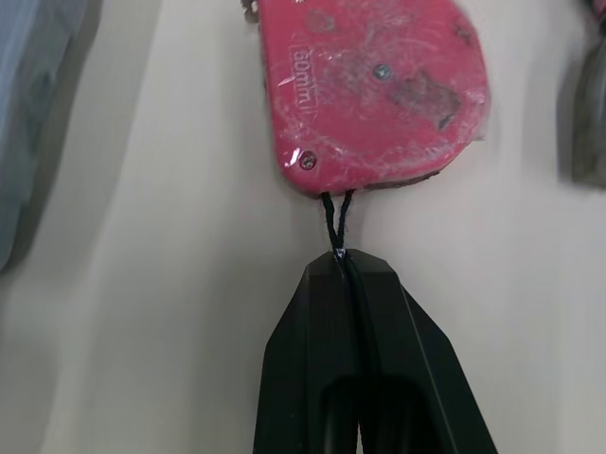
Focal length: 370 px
1. How far does the red tape measure seen at column 374, row 89 lie from the point of view of this shot (metres)?
Around 0.095 m.
2. distance from the spot at column 401, row 114 to the red tape measure seen at column 374, row 89 (metres)?
Somewhere around 0.010 m.
3. I need to know: is the spot at column 437, row 50 over 0.2 m from the camera?
No
4. Work out how far the spot at column 401, row 114 is from the camera's viewpoint. Use metres.
The spot at column 401, row 114 sits about 0.094 m away.
5. Camera-to-spot at column 194, row 66 range (metres)?
Around 0.114 m.
6. Judging from the image, how far is the spot at column 191, row 117 from the spot at column 334, row 153 (metres)?
roughly 0.047 m
7. Could you estimate how far the spot at column 334, row 153 is from the camera (metres)?
Somewhere near 0.093 m.
